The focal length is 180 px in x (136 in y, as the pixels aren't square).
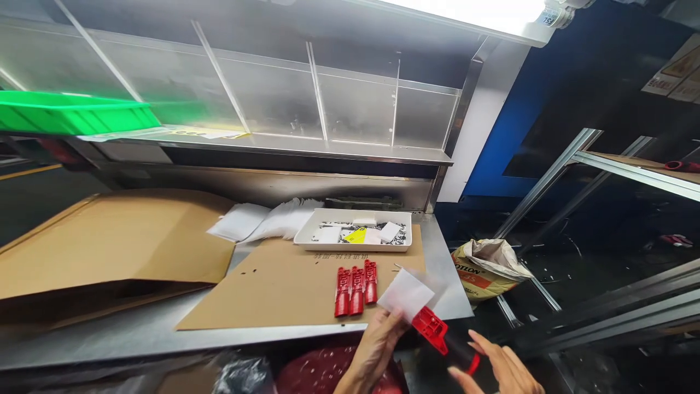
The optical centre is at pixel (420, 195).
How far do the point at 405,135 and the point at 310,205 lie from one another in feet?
1.725

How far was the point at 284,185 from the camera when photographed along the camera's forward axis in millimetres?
747

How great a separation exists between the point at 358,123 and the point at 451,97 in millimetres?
314

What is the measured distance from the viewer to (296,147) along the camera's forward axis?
598 millimetres

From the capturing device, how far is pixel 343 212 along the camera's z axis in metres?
0.746

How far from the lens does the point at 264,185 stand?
28.50 inches

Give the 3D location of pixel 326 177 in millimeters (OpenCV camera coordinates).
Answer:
(-415, -107, 783)

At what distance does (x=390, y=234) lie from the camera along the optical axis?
693 mm

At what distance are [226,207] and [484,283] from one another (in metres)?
1.324

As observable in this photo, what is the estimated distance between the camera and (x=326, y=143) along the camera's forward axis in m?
0.601

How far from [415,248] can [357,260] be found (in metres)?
0.206

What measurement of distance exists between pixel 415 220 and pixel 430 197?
166 mm

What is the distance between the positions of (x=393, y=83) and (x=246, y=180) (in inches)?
28.32

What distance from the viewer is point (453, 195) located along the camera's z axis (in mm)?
885

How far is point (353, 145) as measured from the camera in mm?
607

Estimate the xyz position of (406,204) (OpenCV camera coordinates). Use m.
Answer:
(-0.075, 0.057, 0.909)

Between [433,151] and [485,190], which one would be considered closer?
[433,151]

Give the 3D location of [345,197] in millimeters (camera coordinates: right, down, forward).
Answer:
(-331, 12, 782)

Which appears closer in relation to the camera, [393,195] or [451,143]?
[451,143]

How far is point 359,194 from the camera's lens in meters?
0.767
